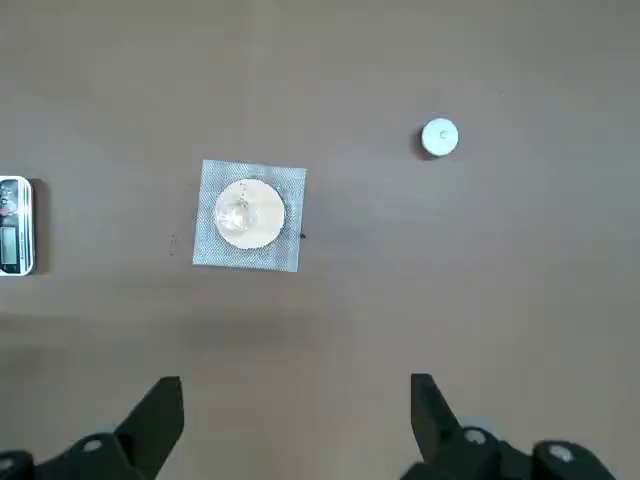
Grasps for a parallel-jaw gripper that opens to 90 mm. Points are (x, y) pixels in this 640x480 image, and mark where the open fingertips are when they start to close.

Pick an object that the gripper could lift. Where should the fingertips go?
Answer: [[421, 121], [449, 159]]

